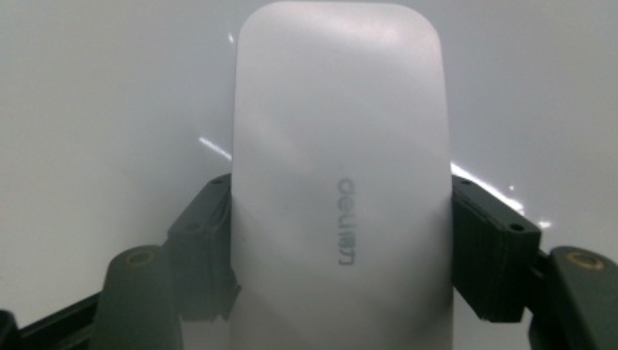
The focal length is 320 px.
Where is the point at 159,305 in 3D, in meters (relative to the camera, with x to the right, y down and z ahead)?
(-0.025, 0.022, 0.052)

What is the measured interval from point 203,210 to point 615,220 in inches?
9.57

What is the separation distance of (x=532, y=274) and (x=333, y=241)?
4.5 centimetres

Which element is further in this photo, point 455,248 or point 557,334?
point 455,248

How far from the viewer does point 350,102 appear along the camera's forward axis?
0.086 metres

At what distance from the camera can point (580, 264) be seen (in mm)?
62

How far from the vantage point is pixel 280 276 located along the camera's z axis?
81 millimetres

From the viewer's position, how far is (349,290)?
0.081 meters

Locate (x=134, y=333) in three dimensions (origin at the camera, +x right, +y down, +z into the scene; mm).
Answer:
(-26, 24, 47)

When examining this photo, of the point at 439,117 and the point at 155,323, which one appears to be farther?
the point at 439,117

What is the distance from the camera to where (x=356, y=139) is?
85mm

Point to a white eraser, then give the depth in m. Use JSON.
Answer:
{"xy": [338, 168], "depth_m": 0.084}

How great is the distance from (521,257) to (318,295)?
0.155 feet

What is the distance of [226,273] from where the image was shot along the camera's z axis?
0.079m

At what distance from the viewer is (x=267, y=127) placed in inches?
3.33

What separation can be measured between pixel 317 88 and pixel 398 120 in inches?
0.94

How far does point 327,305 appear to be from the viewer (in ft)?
0.265

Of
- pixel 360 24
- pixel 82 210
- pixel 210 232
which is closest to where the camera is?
pixel 210 232
